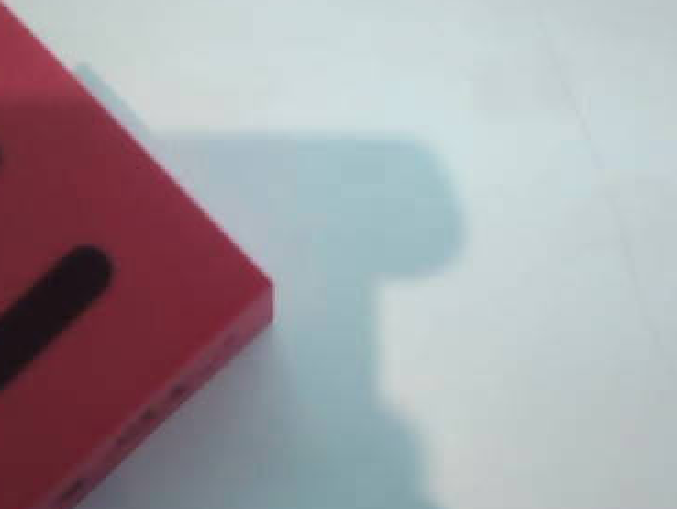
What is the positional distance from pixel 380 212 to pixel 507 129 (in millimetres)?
27

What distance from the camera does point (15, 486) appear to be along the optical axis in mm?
88

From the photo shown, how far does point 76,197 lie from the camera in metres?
0.093

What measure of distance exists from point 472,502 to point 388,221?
5.0 cm

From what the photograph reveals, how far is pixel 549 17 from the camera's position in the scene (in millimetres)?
157

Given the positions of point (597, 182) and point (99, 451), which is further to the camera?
point (597, 182)

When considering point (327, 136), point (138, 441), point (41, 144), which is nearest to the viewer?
point (41, 144)

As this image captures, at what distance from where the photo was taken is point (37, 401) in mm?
89

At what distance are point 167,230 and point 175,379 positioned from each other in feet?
0.056

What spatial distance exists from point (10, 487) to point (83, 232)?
2.9cm

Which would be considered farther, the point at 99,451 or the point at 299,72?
the point at 299,72

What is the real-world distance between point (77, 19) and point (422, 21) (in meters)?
0.063

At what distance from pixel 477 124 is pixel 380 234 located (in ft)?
0.088

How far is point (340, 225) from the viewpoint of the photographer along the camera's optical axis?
0.147 metres

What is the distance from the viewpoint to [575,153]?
15.3cm

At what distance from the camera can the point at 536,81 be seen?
6.09 inches

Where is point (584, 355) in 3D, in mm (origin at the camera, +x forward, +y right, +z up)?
(147, 42, -17)

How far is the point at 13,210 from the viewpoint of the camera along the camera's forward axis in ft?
0.303

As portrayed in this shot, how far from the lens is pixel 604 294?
0.149m

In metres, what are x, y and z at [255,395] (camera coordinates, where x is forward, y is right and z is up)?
(0.141, -0.014, -0.024)

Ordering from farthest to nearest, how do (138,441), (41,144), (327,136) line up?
1. (327,136)
2. (138,441)
3. (41,144)

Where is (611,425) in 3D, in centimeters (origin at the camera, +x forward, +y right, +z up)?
(14.5, 4.6, -2.9)

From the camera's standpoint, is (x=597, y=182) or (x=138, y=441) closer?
(x=138, y=441)
